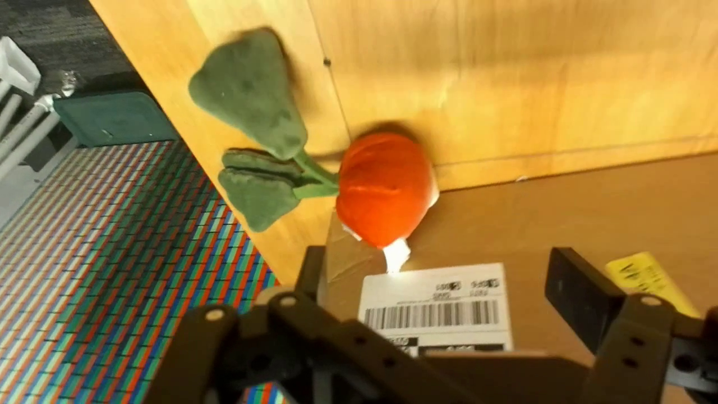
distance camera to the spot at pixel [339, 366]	0.086m
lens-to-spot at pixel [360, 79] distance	0.284m
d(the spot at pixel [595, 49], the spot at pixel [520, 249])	0.135m
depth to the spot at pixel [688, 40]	0.237m
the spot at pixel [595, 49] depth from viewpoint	0.248m
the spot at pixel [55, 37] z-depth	1.325m
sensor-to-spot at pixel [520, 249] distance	0.288m
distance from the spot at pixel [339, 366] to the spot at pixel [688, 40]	0.277m
